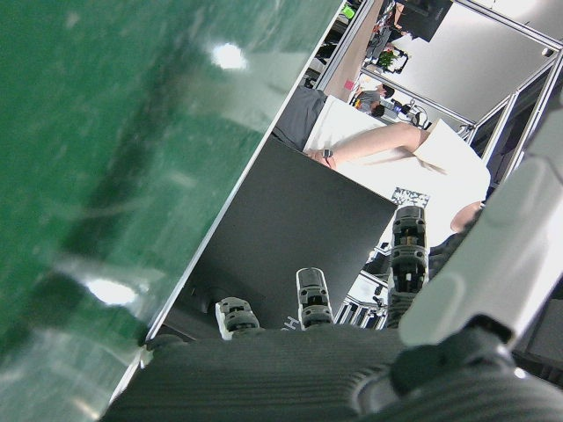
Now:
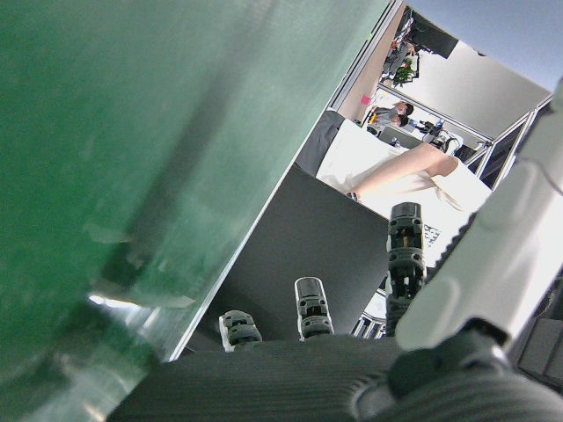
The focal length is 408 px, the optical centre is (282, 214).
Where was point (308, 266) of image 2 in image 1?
[294, 242]
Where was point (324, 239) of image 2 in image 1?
[309, 213]
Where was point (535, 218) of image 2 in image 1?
moved
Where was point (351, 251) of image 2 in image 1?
[337, 225]
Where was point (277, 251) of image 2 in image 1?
[262, 227]
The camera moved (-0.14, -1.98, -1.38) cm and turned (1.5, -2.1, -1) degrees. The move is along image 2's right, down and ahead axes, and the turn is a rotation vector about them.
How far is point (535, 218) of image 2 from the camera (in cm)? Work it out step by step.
In image 1: it moved, so can't triangulate
Depth by eye ≈ 6.9 cm
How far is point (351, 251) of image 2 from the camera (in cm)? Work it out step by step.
In image 1: (337, 225)
Lens distortion: small
Without the rotation = (337, 225) rotated by (-1.5, 2.1, 1) degrees = (352, 237)
Disparity in y = 237 - 251 = -14 px
Pixels from centre = 237 - 214 = 23 px
Depth = (focal length * move down - pixels from centre * move ahead) / disparity = (408 * (-1.98) - 23 * (-1.38)) / (-14) = (-807.84 - (-31.74)) / (-14) = -776.1 / (-14) = 55.4 cm
